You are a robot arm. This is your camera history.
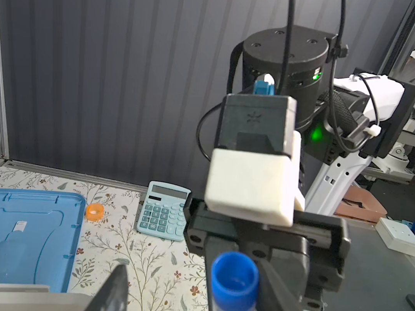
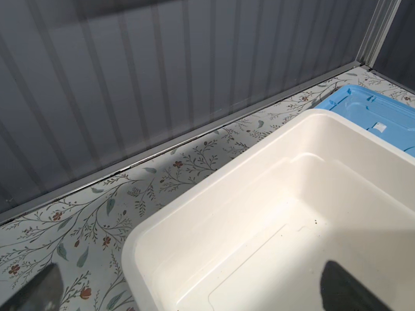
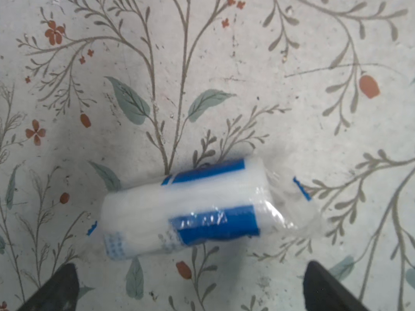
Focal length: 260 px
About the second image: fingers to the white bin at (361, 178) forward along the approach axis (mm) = 222
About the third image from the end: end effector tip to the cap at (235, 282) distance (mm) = 17
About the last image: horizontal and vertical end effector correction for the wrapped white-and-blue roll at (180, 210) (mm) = 3 left; 3 up
